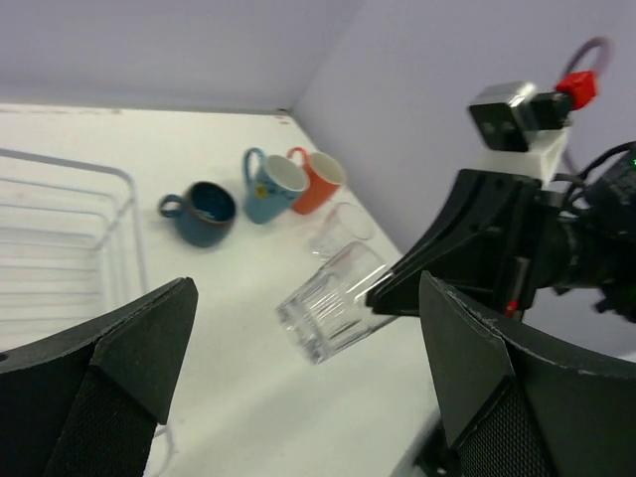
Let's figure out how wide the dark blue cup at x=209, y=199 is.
Roughly 9.0 cm.

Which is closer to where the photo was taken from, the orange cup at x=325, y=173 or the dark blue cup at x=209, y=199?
The dark blue cup.

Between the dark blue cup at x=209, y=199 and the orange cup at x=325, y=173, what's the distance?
Roughly 24.5 cm.

